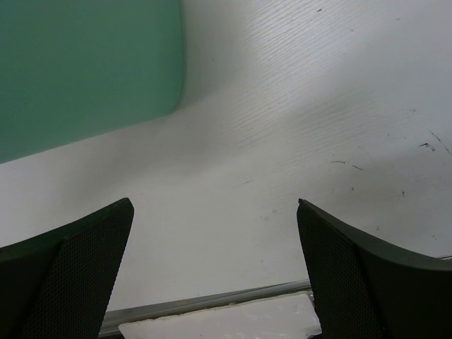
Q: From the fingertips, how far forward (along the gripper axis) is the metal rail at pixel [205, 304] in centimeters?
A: 4.0 cm
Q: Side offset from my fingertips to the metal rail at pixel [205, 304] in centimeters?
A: left: 2.9 cm
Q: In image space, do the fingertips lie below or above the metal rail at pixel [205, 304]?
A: above
